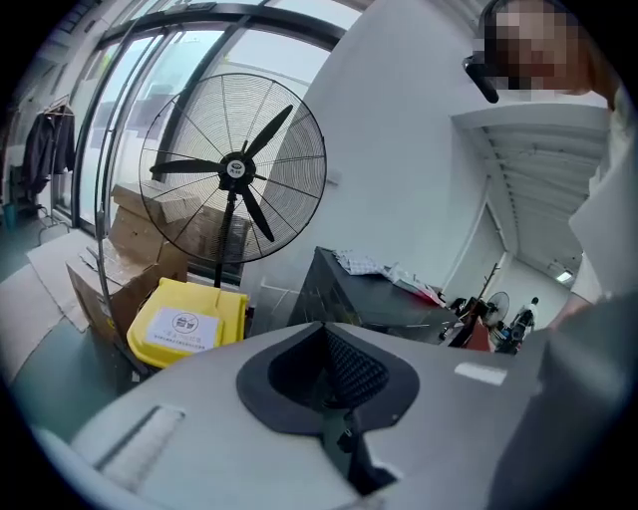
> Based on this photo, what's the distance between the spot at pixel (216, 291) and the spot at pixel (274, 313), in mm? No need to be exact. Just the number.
422
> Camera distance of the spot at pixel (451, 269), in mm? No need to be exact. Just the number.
1564
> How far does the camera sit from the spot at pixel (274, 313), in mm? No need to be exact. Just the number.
876
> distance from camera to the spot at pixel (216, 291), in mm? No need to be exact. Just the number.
547
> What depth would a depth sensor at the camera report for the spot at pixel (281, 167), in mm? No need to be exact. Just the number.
577
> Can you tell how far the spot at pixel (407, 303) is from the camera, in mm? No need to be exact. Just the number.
464
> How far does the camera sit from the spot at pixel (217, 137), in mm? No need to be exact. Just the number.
416
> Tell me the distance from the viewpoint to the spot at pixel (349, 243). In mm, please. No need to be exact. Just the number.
1043
